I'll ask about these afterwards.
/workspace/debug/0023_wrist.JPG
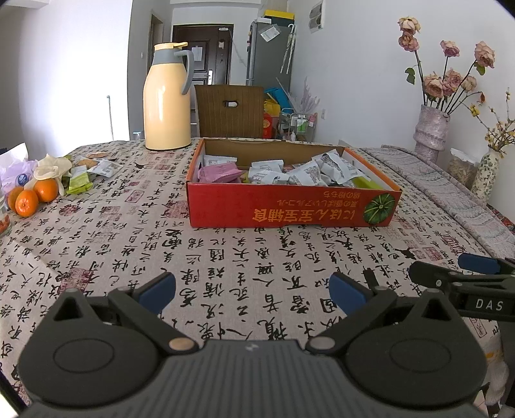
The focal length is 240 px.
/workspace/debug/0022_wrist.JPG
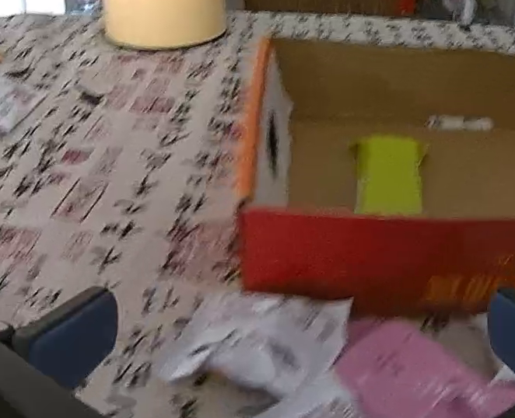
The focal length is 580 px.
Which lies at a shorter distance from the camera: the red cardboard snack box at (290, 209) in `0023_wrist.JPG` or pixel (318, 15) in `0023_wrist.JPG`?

red cardboard snack box at (290, 209) in `0023_wrist.JPG`

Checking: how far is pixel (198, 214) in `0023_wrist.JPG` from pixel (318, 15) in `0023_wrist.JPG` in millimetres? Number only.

2442

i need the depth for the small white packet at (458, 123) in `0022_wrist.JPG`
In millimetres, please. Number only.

452

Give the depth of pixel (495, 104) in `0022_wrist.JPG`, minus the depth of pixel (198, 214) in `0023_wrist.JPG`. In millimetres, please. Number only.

129

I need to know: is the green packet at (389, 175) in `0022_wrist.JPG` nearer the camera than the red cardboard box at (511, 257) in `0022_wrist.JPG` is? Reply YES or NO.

NO

